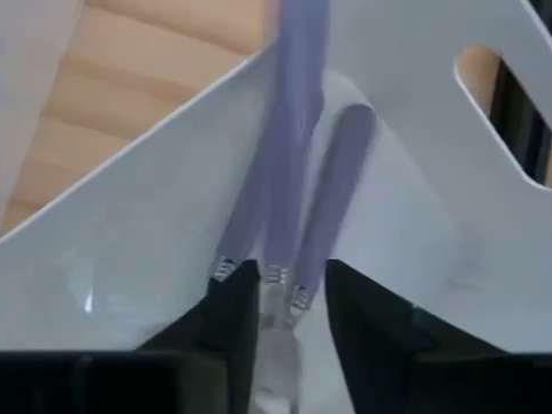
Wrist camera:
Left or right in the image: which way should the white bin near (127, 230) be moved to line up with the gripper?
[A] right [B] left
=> [A] right
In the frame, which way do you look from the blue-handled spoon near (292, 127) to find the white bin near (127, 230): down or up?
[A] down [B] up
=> [A] down
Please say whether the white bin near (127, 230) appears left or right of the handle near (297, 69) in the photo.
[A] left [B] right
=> [A] left
